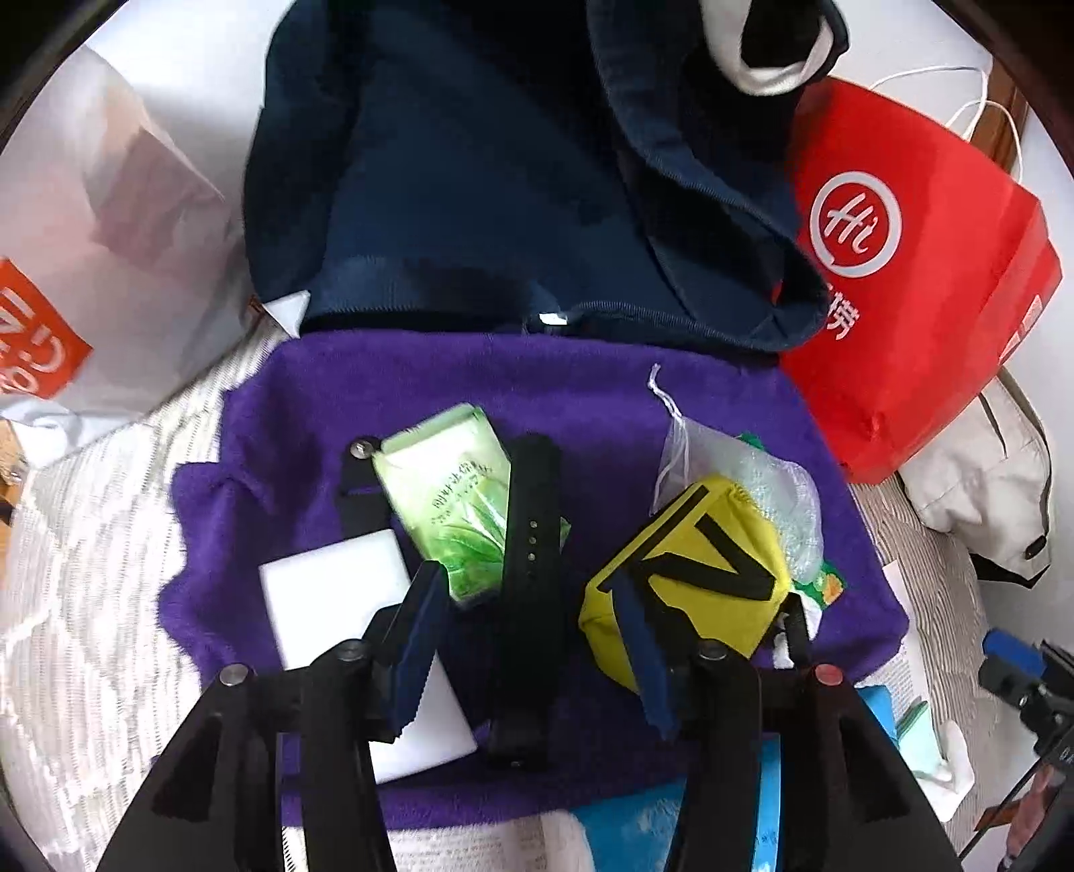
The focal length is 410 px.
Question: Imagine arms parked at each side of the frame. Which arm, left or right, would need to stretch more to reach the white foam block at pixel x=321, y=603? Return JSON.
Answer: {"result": "right"}

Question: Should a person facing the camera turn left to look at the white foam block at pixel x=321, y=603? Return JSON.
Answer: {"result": "no"}

